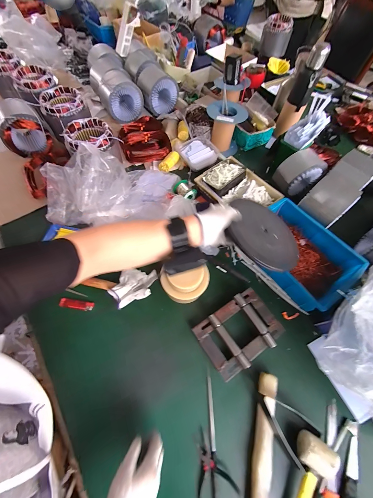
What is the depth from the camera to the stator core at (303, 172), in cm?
68.9
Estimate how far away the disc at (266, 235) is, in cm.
45.5
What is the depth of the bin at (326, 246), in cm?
60.1
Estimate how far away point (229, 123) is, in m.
0.764
